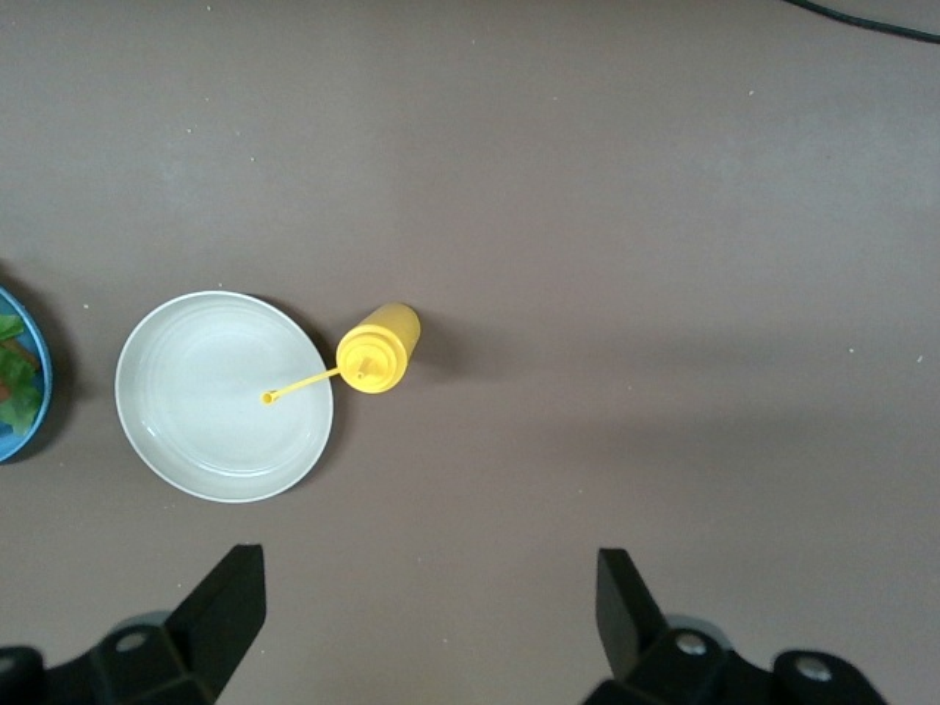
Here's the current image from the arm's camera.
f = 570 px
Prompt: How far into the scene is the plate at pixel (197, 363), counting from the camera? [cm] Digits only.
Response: 52.2

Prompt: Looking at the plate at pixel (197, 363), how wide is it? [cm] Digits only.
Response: 19.4

